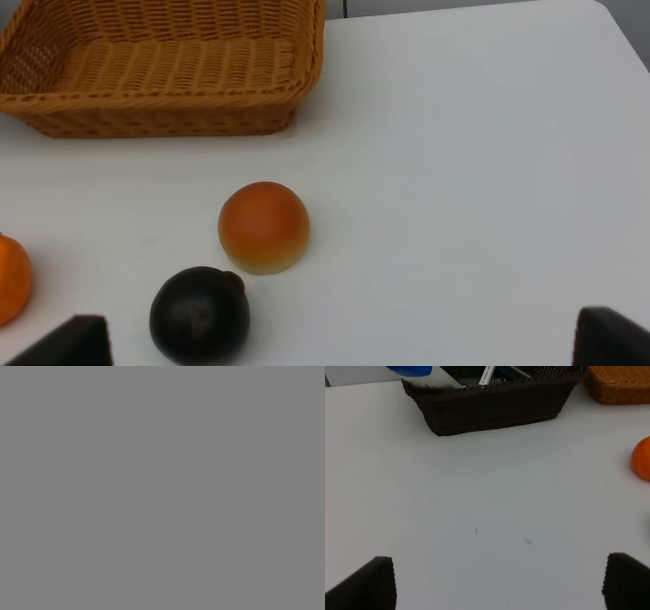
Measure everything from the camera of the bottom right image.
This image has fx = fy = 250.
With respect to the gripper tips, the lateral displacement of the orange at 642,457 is 26.2cm right.
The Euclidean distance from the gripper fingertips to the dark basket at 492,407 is 38.7cm.
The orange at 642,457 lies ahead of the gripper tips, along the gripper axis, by 31.1cm.
